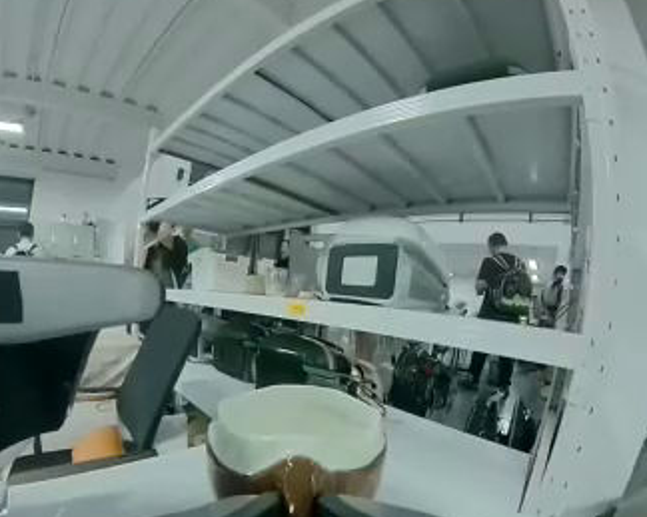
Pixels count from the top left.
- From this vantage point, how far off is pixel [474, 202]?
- Roughly 40.1 inches from the viewpoint.
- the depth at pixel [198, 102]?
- Pixel [198, 102] sits about 49.2 inches away.
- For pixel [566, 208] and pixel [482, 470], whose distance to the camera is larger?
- Farther: pixel [566, 208]
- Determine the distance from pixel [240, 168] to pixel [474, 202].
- 30.4 inches
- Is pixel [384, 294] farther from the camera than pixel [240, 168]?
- No
